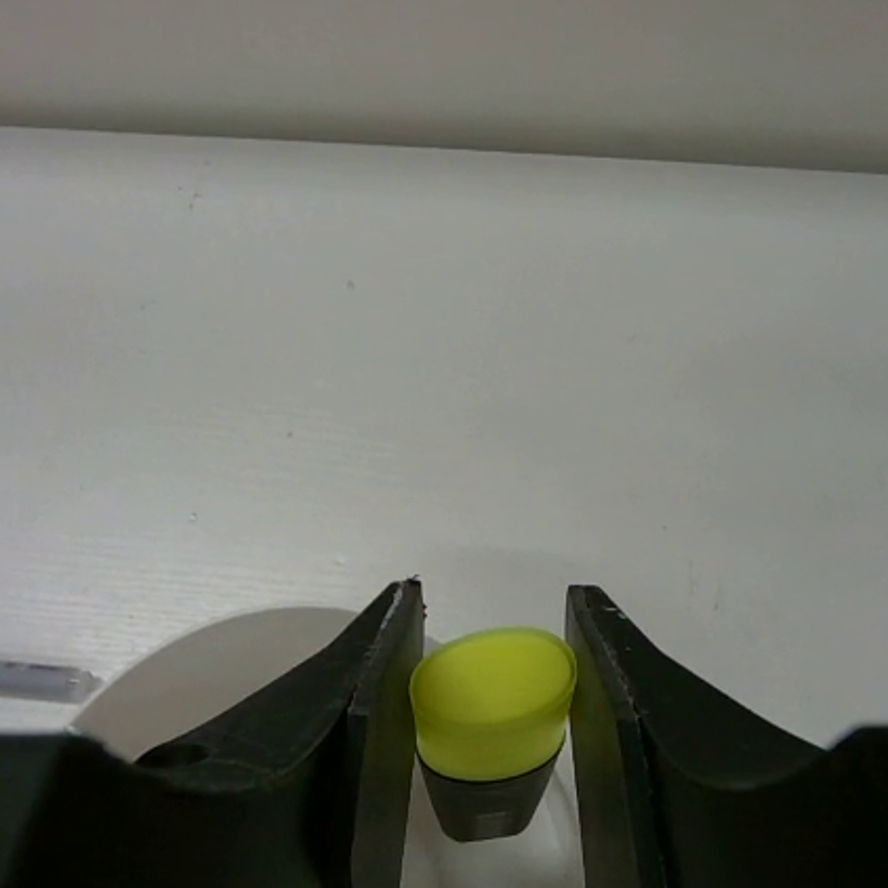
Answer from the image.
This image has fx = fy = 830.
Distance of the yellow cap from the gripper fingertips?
~3.1cm
